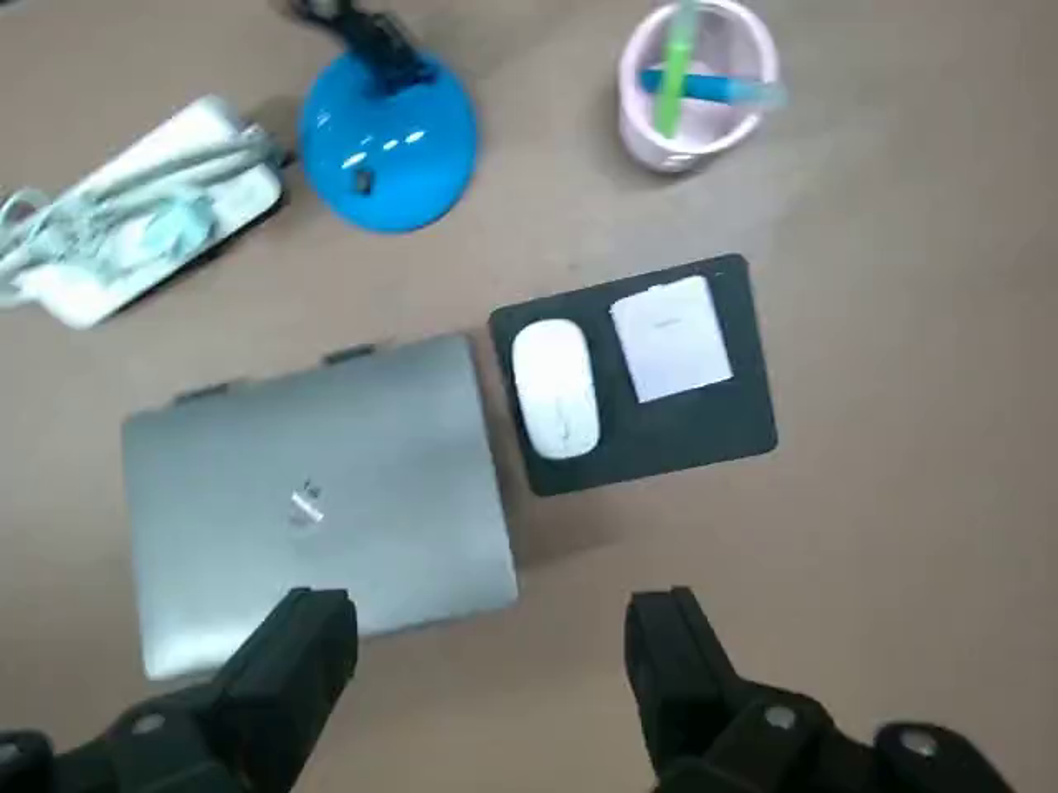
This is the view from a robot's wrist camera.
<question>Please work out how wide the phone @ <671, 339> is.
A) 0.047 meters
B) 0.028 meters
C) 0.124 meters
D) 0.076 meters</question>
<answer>D</answer>
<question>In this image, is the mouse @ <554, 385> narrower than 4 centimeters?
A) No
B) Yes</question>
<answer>A</answer>
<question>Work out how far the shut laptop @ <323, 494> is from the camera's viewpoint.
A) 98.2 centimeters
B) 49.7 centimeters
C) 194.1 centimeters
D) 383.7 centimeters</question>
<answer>B</answer>
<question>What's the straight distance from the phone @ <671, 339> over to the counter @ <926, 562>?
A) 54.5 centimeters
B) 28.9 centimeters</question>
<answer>B</answer>
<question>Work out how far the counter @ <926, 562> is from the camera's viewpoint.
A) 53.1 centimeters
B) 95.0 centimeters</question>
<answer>A</answer>
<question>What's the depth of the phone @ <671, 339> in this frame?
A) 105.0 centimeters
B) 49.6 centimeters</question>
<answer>B</answer>
